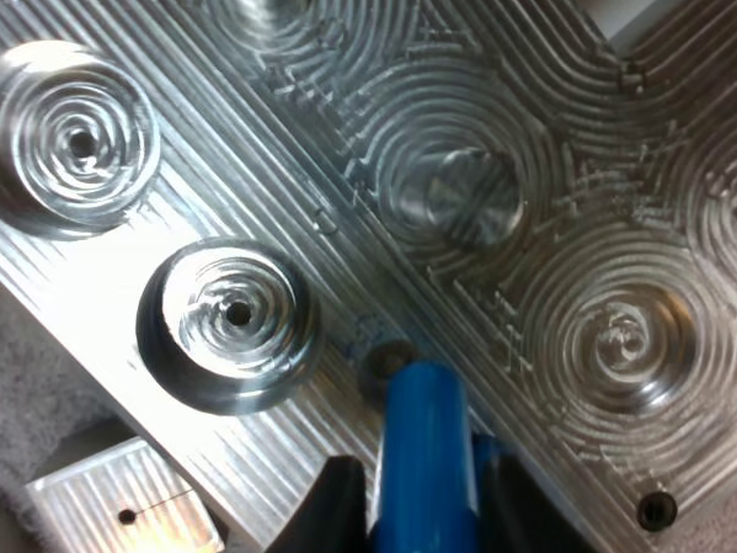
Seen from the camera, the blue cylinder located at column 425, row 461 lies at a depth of 11.6 cm.
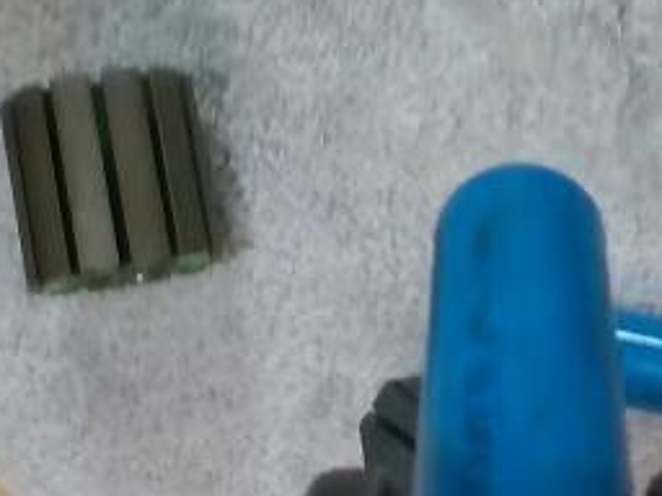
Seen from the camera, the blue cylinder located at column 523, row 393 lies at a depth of 11.9 cm.
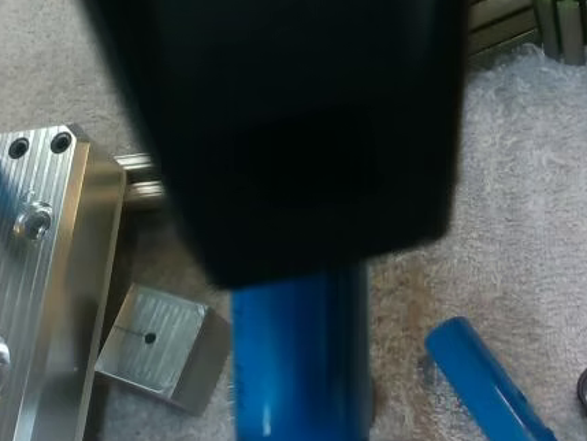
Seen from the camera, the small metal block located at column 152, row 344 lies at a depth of 32.6 cm.
